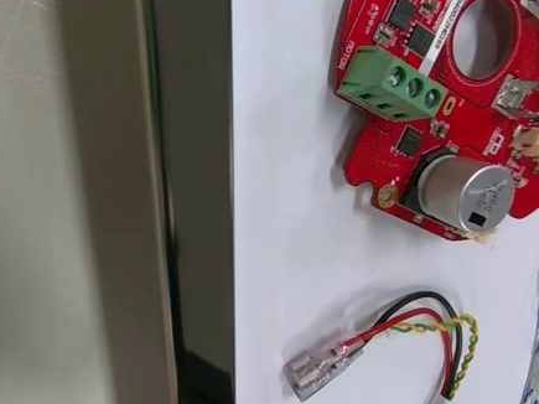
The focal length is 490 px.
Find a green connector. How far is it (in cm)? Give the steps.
Location: (378, 81)
Edges: (350, 65), (436, 113)
Size in the image = sqrt((436 - 350)^2 + (113 - 65)^2) = 98 px
True size: about 2.1 cm
Distance from the camera = focal length * true size / size in the image = 490 * 2.1 / 98 = 10.5 cm
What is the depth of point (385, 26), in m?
0.104
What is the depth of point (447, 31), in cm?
10.8
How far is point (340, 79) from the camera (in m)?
0.107
